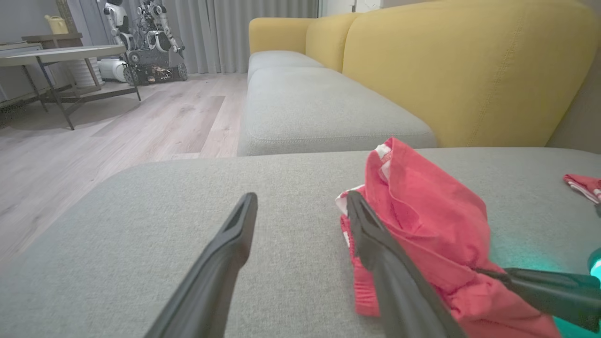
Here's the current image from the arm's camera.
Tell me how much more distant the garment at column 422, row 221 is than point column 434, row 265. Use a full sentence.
Relative to point column 434, row 265, the garment at column 422, row 221 is further back by 4.0 centimetres.
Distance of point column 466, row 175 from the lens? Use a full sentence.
The z-distance from the camera to point column 466, row 175 is 34.5 centimetres.
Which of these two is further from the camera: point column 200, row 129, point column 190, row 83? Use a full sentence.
As for point column 200, row 129 and point column 190, row 83, the farther away is point column 190, row 83.
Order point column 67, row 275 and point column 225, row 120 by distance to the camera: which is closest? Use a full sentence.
Depth-wise, of point column 67, row 275 and point column 225, row 120, the nearer is point column 67, row 275.
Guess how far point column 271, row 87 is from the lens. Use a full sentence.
From the lens, point column 271, row 87 is about 92.0 centimetres away.
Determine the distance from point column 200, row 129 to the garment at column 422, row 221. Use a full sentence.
Between point column 200, row 129 and the garment at column 422, row 221, the distance is 152.1 centimetres.
